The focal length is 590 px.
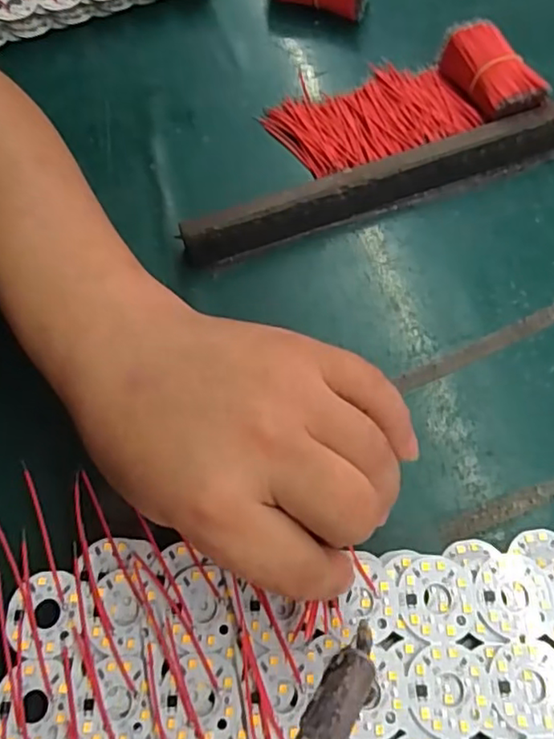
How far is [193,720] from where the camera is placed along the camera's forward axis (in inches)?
9.01

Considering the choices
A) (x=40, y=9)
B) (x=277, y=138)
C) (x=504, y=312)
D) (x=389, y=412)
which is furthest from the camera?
(x=40, y=9)

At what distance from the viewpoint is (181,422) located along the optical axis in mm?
192

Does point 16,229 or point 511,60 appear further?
point 511,60

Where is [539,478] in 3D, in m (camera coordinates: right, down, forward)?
(0.122, 0.049, 0.274)

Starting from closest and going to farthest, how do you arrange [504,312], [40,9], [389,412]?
[389,412] → [504,312] → [40,9]

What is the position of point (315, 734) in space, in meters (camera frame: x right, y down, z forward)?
(0.011, 0.102, 0.175)

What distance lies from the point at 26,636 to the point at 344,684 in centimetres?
12.9

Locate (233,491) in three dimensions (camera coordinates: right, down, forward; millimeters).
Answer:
(-13, 36, 183)

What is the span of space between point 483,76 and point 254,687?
33.7 cm

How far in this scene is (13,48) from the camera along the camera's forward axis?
398 mm

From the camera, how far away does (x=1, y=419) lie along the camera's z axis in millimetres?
295

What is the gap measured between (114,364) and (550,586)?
0.626 feet

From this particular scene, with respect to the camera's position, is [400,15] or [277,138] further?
[400,15]

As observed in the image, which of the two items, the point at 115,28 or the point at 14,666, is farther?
the point at 115,28

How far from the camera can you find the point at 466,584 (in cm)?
24.2

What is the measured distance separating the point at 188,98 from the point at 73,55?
0.293ft

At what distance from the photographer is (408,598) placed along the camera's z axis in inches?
9.47

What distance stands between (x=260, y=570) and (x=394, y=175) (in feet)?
0.735

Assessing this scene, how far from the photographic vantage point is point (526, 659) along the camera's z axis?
9.10 inches

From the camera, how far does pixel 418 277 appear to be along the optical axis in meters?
0.317

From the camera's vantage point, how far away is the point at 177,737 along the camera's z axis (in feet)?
0.745
